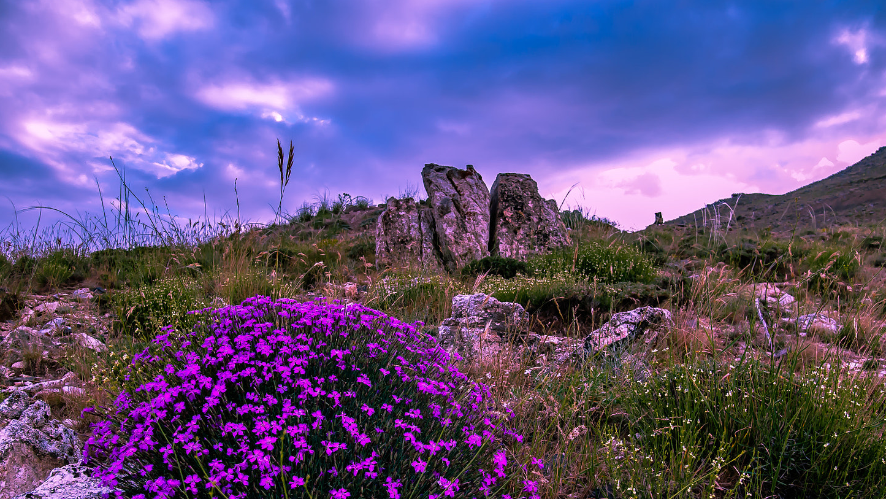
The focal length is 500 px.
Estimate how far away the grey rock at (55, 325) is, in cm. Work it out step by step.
Opposite edges: (38, 331), (71, 329)
Actual size ≈ 39.4 cm
Size in pixels = √((71 - 38)² + (331 - 329)²) = 33 px
Depth = focal length × actual size / size in pixels = 500 × 39.4 / 33 = 597.0 cm
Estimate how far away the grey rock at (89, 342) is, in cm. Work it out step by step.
Opposite edges: (72, 333), (105, 349)
Actual size ≈ 36.5 cm
Size in pixels = √((105 - 72)² + (349 - 333)²) = 37 px
Depth = focal length × actual size / size in pixels = 500 × 36.5 / 37 = 493.2 cm
